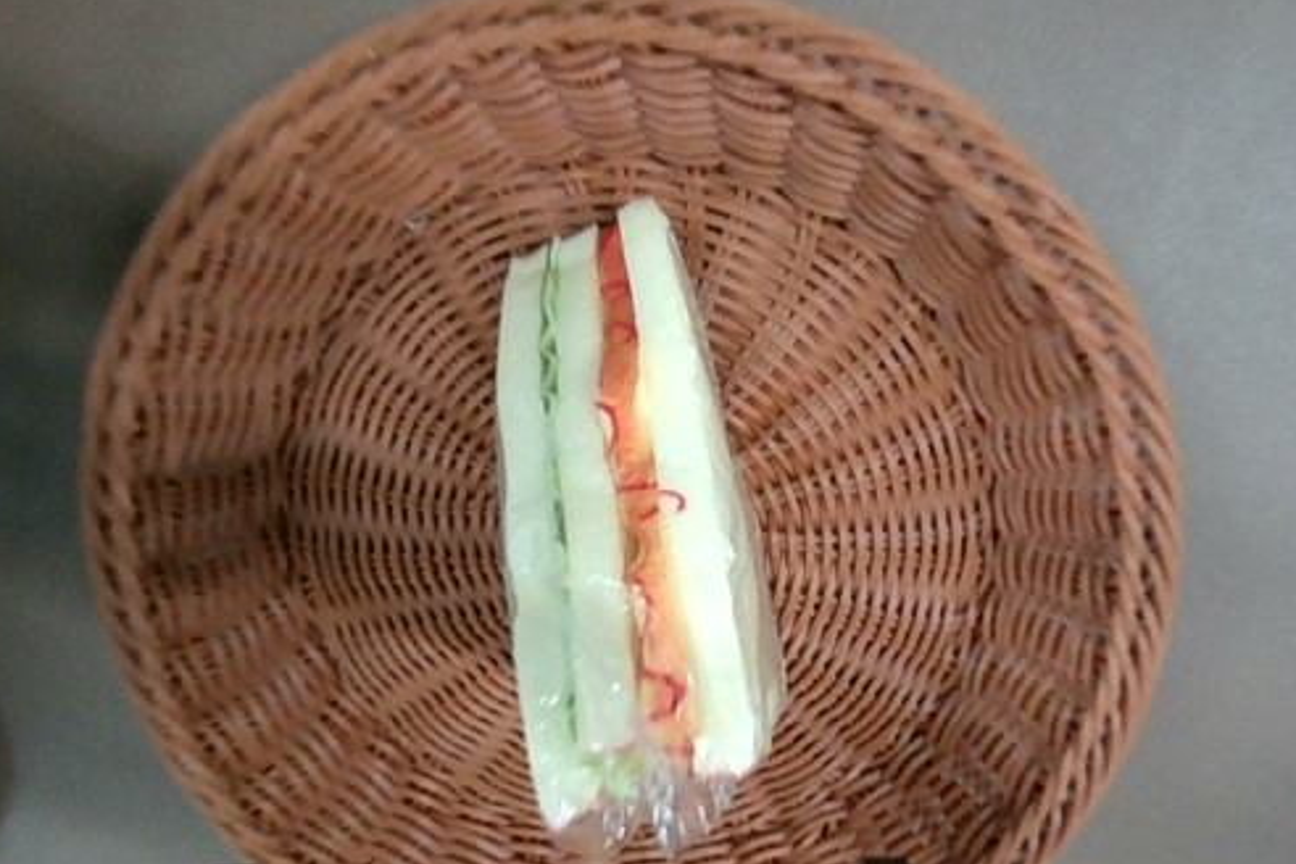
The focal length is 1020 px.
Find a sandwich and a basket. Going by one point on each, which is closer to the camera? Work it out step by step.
Sandwich: pixel (628, 528), depth ≈ 21.9 cm
Basket: pixel (264, 454), depth ≈ 30.7 cm
Compare the depths: 21.9 < 30.7
Closer to the camera: sandwich
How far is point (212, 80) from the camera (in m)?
0.29
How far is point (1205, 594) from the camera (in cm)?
32.1
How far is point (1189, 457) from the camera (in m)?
0.31
